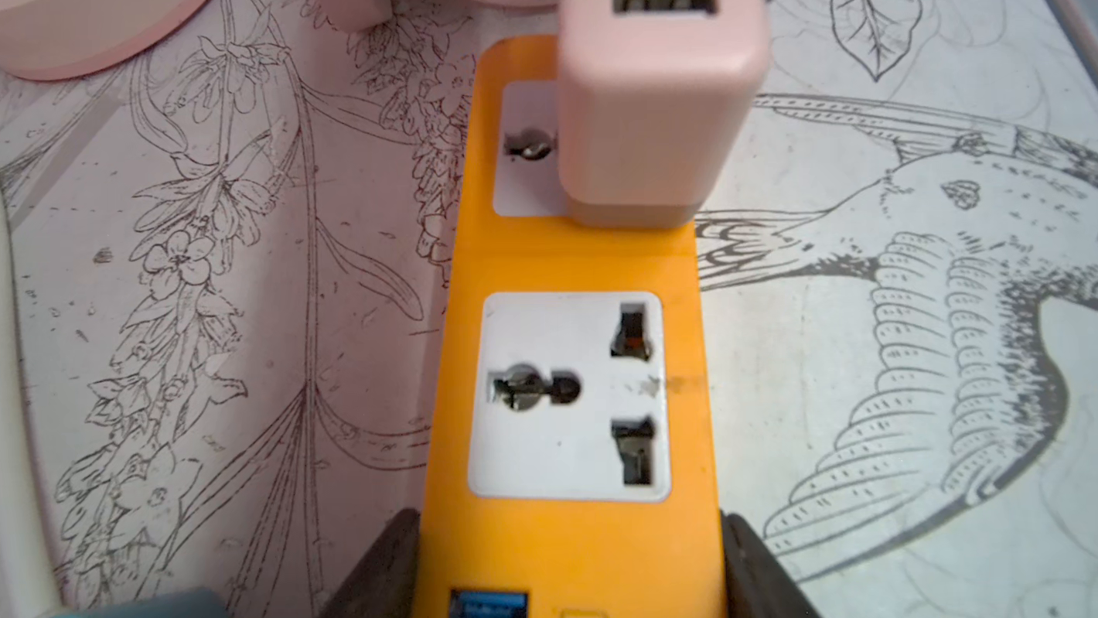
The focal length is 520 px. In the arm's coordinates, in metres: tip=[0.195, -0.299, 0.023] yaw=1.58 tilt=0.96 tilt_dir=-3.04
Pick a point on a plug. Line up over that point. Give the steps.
Plug: at (664, 22)
Spot straight below the gripper: (572, 540)
Error right in the picture ~ 0.019 m
Error up in the picture ~ 0.051 m
Picture right, in the arm's axes = (cos(yaw), sin(yaw)) = (cos(1.58), sin(1.58)) = (-0.009, 1.000)
Picture up, in the arm's axes = (-sin(yaw), cos(yaw)) = (-1.000, -0.009)
Move = error right * picture right + error up * picture up = 0.019 * (-0.009, 1.000) + 0.051 * (-1.000, -0.009) = (-0.051, 0.019) m
Target = tip + move = (0.195, -0.299) + (-0.051, 0.019) = (0.144, -0.280) m
Distance to move = sqrt((-0.051)**2 + 0.019**2) = 0.054 m
Lined up to begin with (within 0.02 m)? 0.054 >= 0.02, so no
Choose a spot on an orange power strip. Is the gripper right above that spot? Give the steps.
Orange power strip: at (571, 612)
Spot straight below the gripper: (572, 540)
Error right in the picture ~ 0.002 m
Error up in the picture ~ -0.008 m
Picture right, in the arm's axes = (cos(yaw), sin(yaw)) = (cos(1.58), sin(1.58)) = (-0.009, 1.000)
Picture up, in the arm's axes = (-sin(yaw), cos(yaw)) = (-1.000, -0.009)
Move = error right * picture right + error up * picture up = 0.002 * (-0.009, 1.000) + (-0.008) * (-1.000, -0.009) = (0.008, 0.002) m
Target = tip + move = (0.195, -0.299) + (0.008, 0.002) = (0.203, -0.297) m
Distance to move = sqrt(0.008**2 + 0.002**2) = 0.008 m
Lined up (within 0.02 m)? 0.008 < 0.02, so yes
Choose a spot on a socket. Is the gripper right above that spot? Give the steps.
Socket: at (571, 402)
Spot straight below the gripper: (572, 540)
Error right in the picture ~ 0.002 m
Error up in the picture ~ 0.020 m
Picture right, in the arm's axes = (cos(yaw), sin(yaw)) = (cos(1.58), sin(1.58)) = (-0.009, 1.000)
Picture up, in the arm's axes = (-sin(yaw), cos(yaw)) = (-1.000, -0.009)
Move = error right * picture right + error up * picture up = 0.002 * (-0.009, 1.000) + 0.020 * (-1.000, -0.009) = (-0.020, 0.002) m
Target = tip + move = (0.195, -0.299) + (-0.020, 0.002) = (0.175, -0.297) m
Distance to move = sqrt((-0.020)**2 + 0.002**2) = 0.02010 m
Lined up (within 0.02 m)? 0.02010 >= 0.02, so no
